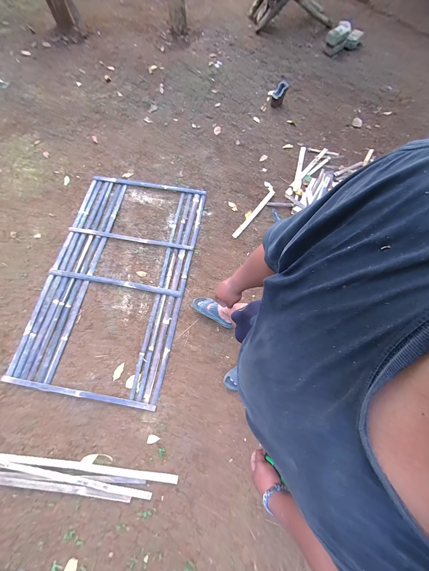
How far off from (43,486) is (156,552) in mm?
643

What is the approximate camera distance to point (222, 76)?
205.2 centimetres

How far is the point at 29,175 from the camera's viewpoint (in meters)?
1.72

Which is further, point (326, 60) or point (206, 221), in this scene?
point (326, 60)

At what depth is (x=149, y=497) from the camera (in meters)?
1.11

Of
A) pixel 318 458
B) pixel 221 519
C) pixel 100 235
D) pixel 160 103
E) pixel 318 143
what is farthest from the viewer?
pixel 160 103

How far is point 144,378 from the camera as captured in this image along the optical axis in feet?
4.19

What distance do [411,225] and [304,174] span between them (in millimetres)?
1768

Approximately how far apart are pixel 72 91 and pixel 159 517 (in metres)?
3.19

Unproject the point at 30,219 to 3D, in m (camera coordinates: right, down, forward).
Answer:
(-1.315, -0.471, 1.589)

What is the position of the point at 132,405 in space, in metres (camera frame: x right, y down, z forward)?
(-0.451, 0.661, 1.221)

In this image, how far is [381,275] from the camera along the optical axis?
0.518 ft

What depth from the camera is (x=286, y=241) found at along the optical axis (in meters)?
0.33

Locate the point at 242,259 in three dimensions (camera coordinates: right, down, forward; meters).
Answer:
(0.189, -0.174, 1.492)

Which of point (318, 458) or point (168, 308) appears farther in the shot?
point (168, 308)

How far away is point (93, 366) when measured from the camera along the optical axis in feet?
4.27

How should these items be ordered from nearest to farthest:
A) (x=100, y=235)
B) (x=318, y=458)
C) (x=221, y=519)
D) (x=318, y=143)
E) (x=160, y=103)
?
(x=318, y=458) < (x=221, y=519) < (x=100, y=235) < (x=318, y=143) < (x=160, y=103)

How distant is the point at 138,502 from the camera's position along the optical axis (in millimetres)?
1104

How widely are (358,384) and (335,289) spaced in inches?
2.90

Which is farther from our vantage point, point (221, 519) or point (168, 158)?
point (168, 158)

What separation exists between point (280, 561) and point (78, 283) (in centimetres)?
180.0

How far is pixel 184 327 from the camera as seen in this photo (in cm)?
137.2

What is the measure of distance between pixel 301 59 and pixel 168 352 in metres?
2.63
